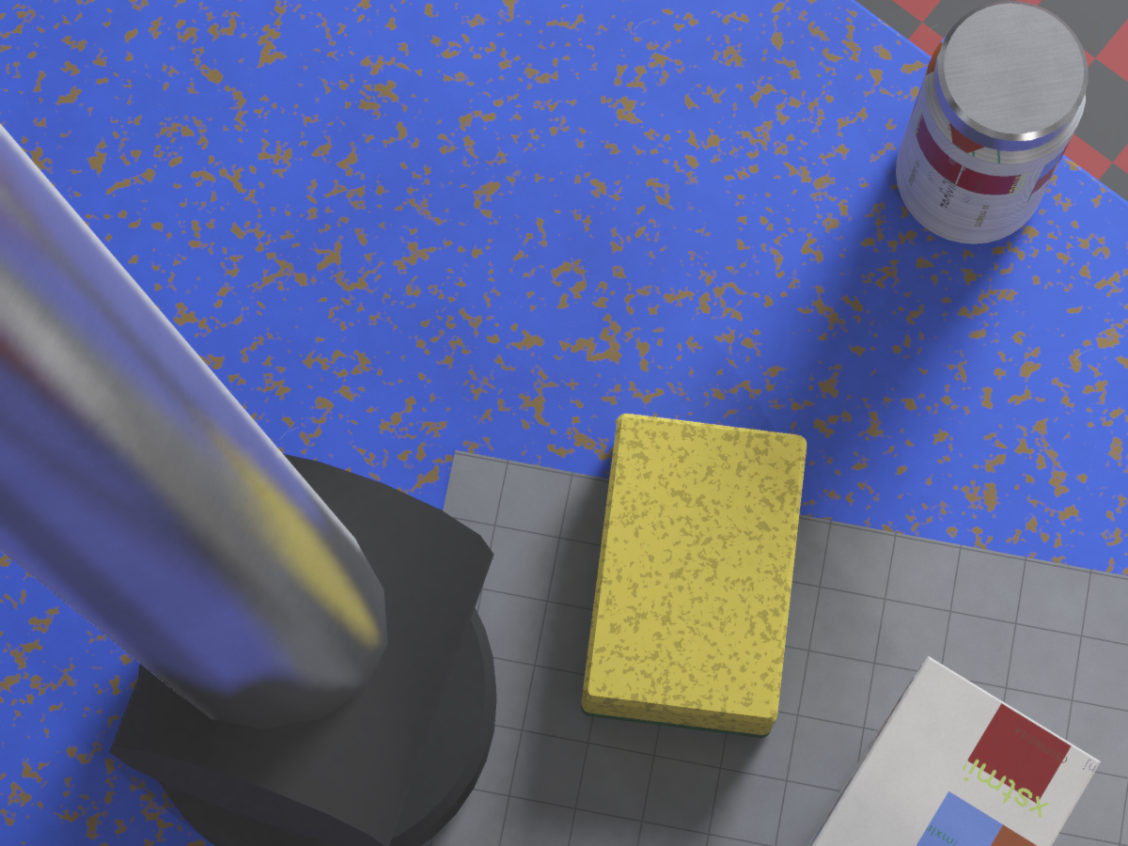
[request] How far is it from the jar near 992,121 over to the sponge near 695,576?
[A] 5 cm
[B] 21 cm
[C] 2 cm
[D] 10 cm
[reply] B
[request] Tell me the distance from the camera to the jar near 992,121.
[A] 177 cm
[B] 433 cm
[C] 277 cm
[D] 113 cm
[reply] D
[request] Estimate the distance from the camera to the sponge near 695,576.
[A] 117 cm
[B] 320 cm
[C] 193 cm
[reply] A
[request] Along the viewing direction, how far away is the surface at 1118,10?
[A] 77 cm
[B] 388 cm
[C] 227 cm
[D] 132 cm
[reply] C
